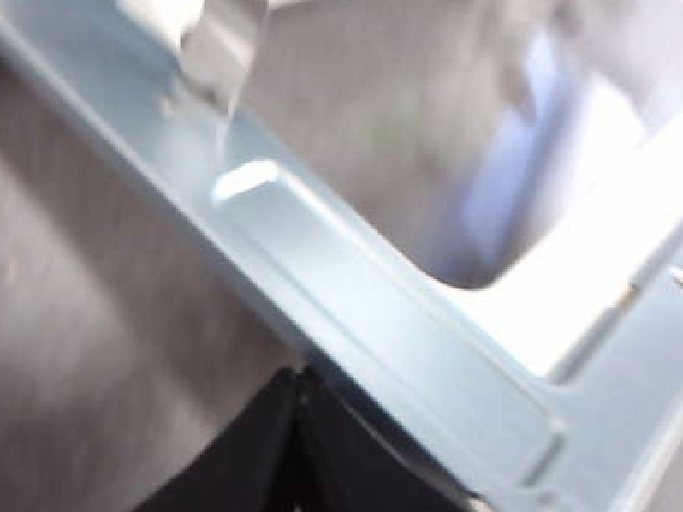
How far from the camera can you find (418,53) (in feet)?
0.988

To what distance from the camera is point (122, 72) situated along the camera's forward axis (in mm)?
157

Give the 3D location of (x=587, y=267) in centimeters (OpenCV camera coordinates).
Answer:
(6.3, 0.3, 20.3)

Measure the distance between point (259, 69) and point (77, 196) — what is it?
8.3 centimetres

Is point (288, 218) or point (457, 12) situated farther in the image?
point (457, 12)

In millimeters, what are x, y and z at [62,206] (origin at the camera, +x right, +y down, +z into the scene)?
(-69, -12, 188)

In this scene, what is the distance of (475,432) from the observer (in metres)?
0.142

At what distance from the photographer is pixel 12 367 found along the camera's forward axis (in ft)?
0.537

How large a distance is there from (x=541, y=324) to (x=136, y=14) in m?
0.116

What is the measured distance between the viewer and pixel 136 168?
143 millimetres

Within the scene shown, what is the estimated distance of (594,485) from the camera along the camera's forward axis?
0.149m

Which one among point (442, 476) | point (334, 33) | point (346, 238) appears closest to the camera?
point (442, 476)

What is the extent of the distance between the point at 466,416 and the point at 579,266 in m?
0.075

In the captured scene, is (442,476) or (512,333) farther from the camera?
(512,333)

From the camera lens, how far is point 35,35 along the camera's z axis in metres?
0.154

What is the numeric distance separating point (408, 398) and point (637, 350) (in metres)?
0.069

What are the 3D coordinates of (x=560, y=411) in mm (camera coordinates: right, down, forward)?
(43, 31, 157)

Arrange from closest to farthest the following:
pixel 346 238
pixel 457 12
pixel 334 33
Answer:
1. pixel 346 238
2. pixel 334 33
3. pixel 457 12

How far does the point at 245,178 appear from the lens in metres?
0.153

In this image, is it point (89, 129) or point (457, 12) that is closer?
point (89, 129)

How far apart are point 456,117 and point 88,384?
0.176 m

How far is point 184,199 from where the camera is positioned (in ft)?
0.469
